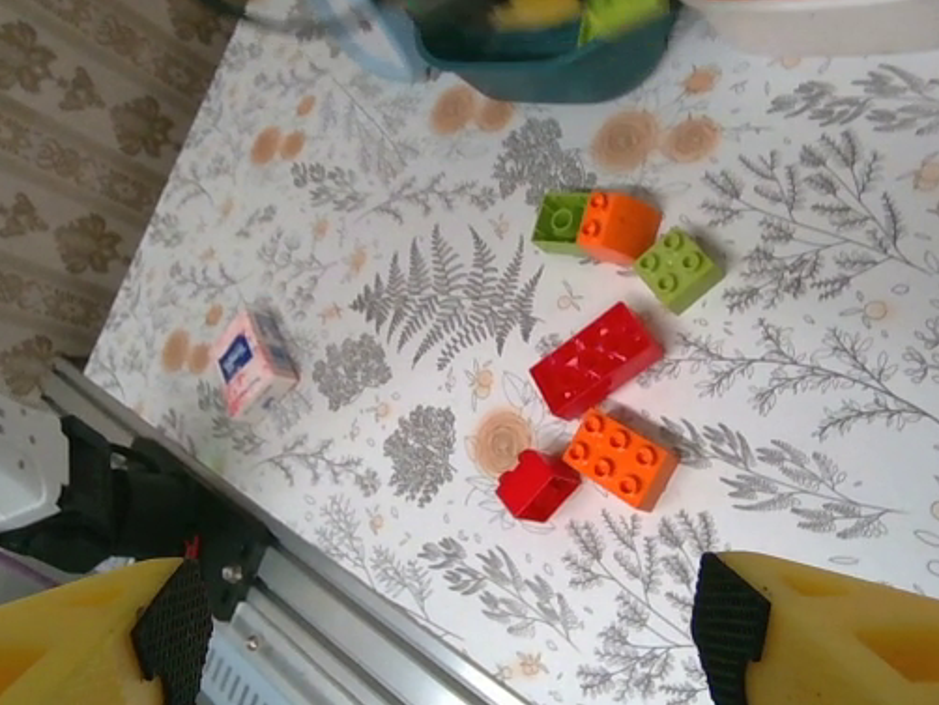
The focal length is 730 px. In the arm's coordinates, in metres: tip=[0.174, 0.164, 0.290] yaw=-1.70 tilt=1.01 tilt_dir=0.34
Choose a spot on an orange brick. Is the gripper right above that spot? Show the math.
Orange brick: at (610, 453)
Where the gripper would land: (842, 610)
Gap right in the image ≈ -0.086 m
Gap up in the image ≈ 0.075 m
Image right, in the arm's axes = (cos(yaw), sin(yaw)) = (cos(-1.70), sin(-1.70)) = (-0.129, -0.992)
Image up, in the arm's axes = (-sin(yaw), cos(yaw)) = (0.992, -0.129)
Move = gap right · image right + gap up · image up = -0.086 · (-0.129, -0.992) + 0.075 · (0.992, -0.129) = (0.085, 0.076) m
Goal = tip + move = (0.174, 0.164) + (0.085, 0.076) = (0.259, 0.240) m
Distance to move = √(0.085² + 0.076²) = 0.114 m
Lined up (within 0.02 m)? 0.114 ≥ 0.02, so no
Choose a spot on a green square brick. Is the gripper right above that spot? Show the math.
Green square brick: at (676, 270)
Where the gripper would land: (842, 610)
Gap right in the image ≈ -0.040 m
Gap up in the image ≈ 0.163 m
Image right, in the arm's axes = (cos(yaw), sin(yaw)) = (cos(-1.70), sin(-1.70)) = (-0.129, -0.992)
Image up, in the arm's axes = (-sin(yaw), cos(yaw)) = (0.992, -0.129)
Move = gap right · image right + gap up · image up = -0.040 · (-0.129, -0.992) + 0.163 · (0.992, -0.129) = (0.167, 0.019) m
Goal = tip + move = (0.174, 0.164) + (0.167, 0.019) = (0.341, 0.183) m
Distance to move = √(0.167² + 0.019²) = 0.168 m
Lined up (within 0.02 m)? 0.168 ≥ 0.02, so no
